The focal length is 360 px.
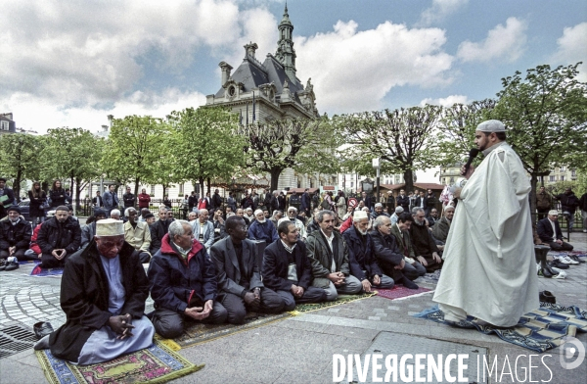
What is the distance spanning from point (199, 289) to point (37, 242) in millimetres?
5563

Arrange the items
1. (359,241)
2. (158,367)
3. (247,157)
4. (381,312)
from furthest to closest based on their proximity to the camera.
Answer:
(247,157) > (359,241) > (381,312) > (158,367)

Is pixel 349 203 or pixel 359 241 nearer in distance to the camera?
pixel 359 241

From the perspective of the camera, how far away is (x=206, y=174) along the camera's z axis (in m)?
25.8

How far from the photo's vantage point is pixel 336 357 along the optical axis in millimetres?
3312

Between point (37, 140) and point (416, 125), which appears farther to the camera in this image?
point (37, 140)

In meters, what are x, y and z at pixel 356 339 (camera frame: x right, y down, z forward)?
(0.67, 1.57, 3.79)

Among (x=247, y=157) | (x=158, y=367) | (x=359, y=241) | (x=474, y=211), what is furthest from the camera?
(x=247, y=157)

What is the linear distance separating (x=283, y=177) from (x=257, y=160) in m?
17.9

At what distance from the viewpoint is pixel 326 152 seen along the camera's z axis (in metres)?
36.9

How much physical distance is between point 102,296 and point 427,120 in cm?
2982

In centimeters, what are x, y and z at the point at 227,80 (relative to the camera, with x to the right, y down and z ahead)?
(-1038, -1745, 5588)

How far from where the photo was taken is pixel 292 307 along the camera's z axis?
4898mm

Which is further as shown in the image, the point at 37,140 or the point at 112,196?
the point at 37,140

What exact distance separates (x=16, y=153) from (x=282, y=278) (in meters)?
41.2

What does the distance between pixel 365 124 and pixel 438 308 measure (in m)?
27.8

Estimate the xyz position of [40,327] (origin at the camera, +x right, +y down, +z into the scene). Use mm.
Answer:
(-2770, 1484, 3895)

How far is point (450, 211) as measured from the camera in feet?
28.9

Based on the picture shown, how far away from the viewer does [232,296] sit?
4.61 meters

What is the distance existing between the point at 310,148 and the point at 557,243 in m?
26.0

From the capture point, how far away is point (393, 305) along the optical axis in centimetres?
521

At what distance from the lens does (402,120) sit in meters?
30.0

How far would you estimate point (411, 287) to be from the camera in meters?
6.30
